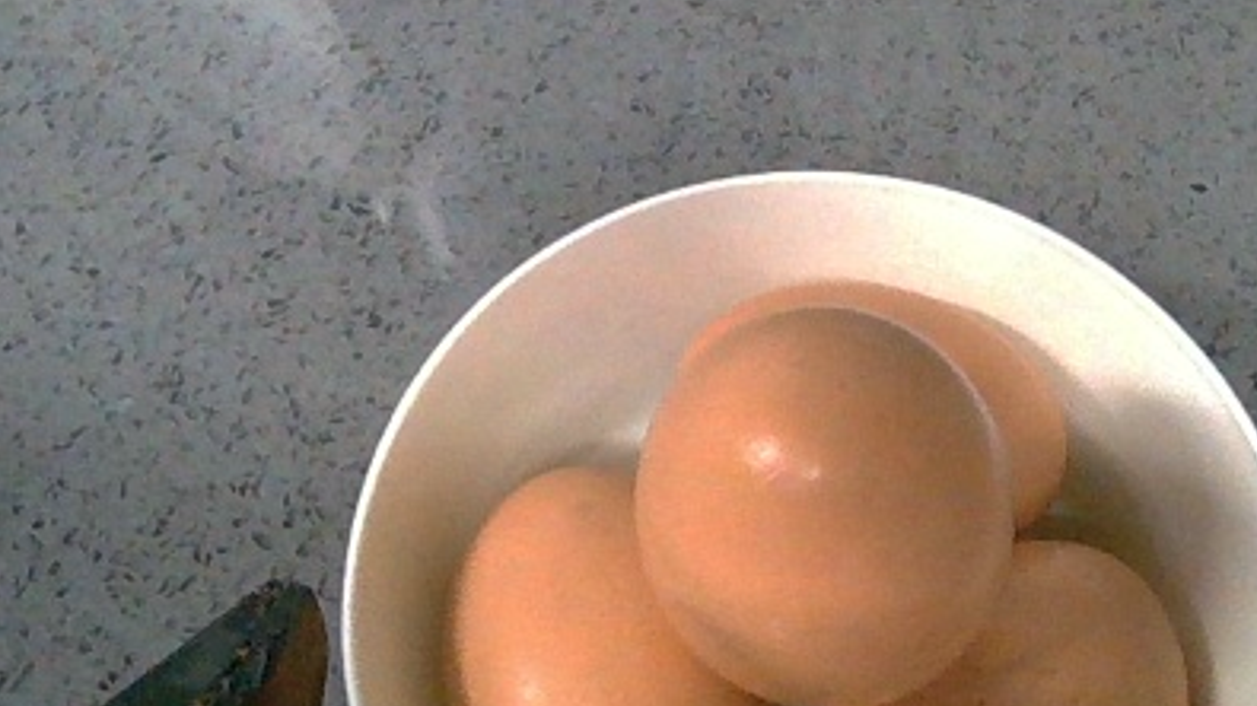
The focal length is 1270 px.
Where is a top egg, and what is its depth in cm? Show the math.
Pixel: (825, 504)
Edge pixels: (810, 306), (838, 702)
Size in the image = sqrt((838 - 810)^2 + (702 - 306)^2) = 397 px
Physical size: about 4.1 cm
Depth = focal length * physical size / size in the image = 1270 * 4.1 / 397 = 13.1 cm
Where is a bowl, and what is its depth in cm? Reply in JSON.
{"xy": [520, 341], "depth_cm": 17.4}
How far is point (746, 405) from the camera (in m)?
0.126
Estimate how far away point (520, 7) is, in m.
0.264
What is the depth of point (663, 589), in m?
0.136
